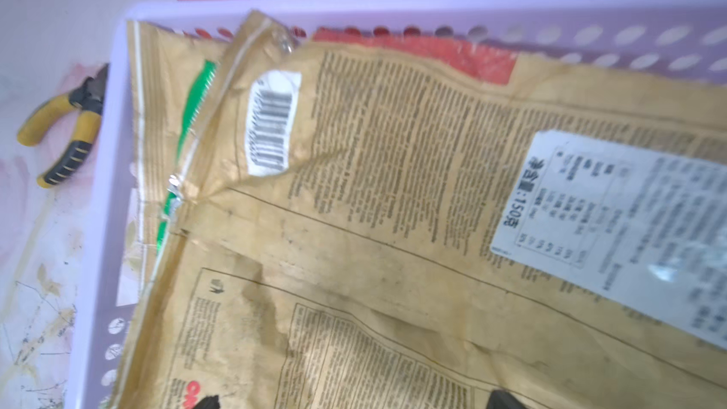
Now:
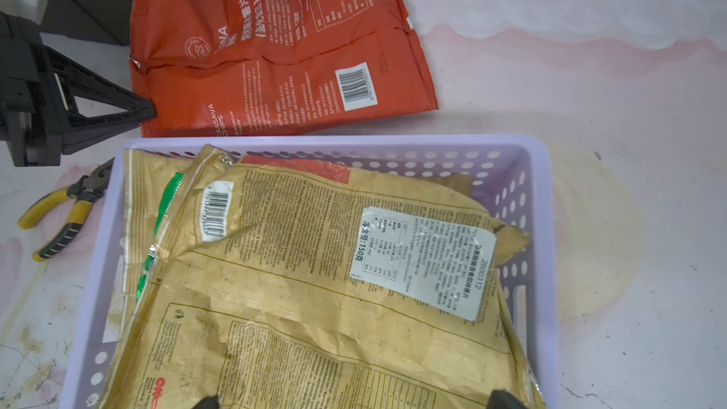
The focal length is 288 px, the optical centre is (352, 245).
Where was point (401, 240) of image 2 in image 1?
[609, 197]
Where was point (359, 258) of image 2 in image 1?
[512, 222]
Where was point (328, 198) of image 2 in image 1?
[464, 112]
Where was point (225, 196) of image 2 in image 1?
[288, 99]
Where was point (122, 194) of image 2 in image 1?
[128, 96]
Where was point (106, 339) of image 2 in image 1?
[122, 301]
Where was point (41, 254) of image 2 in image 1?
[47, 178]
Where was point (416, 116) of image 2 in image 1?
out of view
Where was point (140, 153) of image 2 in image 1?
[152, 30]
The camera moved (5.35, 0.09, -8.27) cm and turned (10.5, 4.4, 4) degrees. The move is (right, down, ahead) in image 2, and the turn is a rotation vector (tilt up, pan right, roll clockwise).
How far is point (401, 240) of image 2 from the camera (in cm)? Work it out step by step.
Same point in image 1: (609, 197)
Lens distortion: small
Corrected for the turn = (609, 197) rotated by (-10.5, -4.4, -4) degrees = (566, 236)
Parallax in x = 566 − 401 = 165 px
Pixels from centre = 566 − 352 = 214 px
Depth = (focal length × move right − pixels from centre × move ahead) ÷ parallax = (288 × 5.35 − 214 × (-8.27)) ÷ 165 = (1540.8 − (-1769.78)) ÷ 165 = 3310.58 ÷ 165 = 20.1 cm
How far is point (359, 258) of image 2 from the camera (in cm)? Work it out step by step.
Same point in image 1: (512, 222)
Lens distortion: small
Corrected for the turn = (512, 222) rotated by (-10.5, -4.4, -4) degrees = (484, 265)
Parallax in x = 484 − 359 = 125 px
Pixels from centre = 484 − 352 = 132 px
Depth = (focal length × move right − pixels from centre × move ahead) ÷ parallax = (288 × 5.35 − 132 × (-8.27)) ÷ 125 = (1540.8 − (-1091.64)) ÷ 125 = 2632.44 ÷ 125 = 21.1 cm
